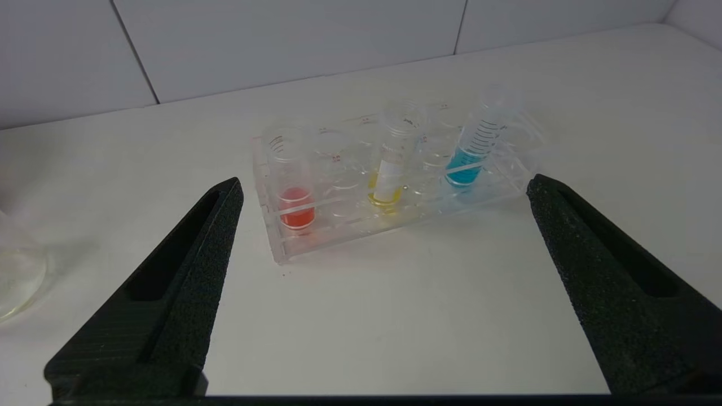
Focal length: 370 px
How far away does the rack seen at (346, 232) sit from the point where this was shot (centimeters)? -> 32.1cm
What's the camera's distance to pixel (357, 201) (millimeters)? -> 339mm
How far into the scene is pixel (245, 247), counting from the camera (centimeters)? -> 31.2cm
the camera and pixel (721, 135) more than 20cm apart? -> yes
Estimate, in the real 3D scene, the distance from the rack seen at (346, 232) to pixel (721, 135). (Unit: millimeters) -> 465mm
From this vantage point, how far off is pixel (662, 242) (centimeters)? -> 32.8cm
